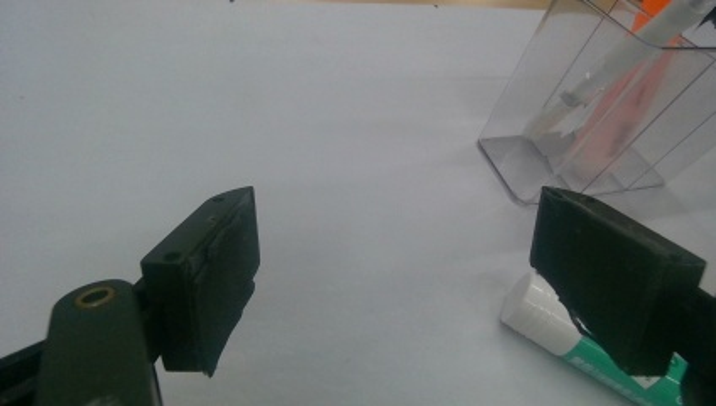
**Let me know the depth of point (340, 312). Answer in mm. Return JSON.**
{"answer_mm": 159}

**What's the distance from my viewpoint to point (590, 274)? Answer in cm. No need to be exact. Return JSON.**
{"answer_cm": 8}

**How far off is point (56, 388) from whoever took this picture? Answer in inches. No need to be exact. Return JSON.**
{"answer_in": 2}

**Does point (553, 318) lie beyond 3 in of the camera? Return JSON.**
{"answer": true}

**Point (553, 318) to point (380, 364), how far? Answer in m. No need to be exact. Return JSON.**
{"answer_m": 0.07}

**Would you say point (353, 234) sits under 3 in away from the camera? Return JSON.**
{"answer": false}

